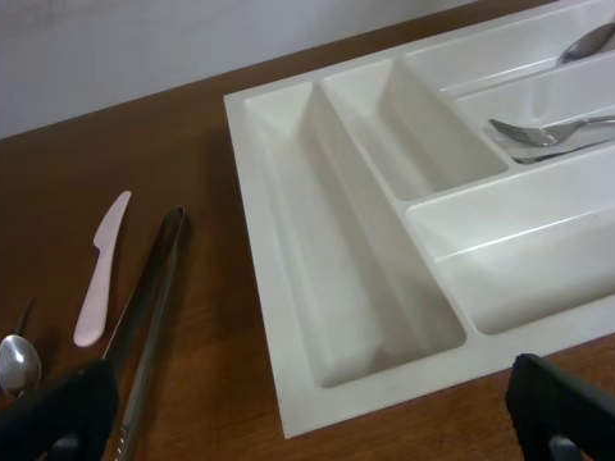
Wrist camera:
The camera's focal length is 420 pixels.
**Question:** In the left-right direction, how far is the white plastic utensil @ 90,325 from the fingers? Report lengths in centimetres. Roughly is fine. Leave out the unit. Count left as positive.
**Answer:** 16

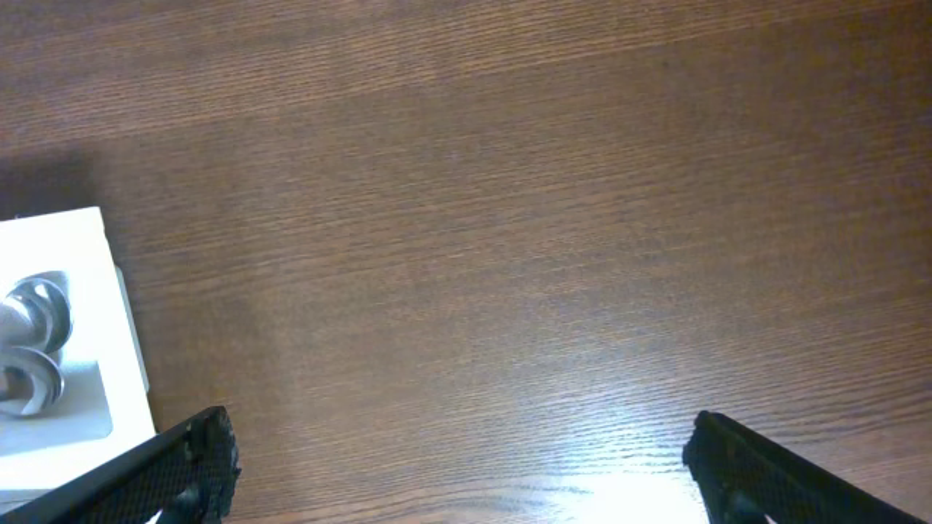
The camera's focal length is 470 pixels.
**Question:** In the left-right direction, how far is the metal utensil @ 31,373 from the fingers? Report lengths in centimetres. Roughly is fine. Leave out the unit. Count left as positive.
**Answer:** 23

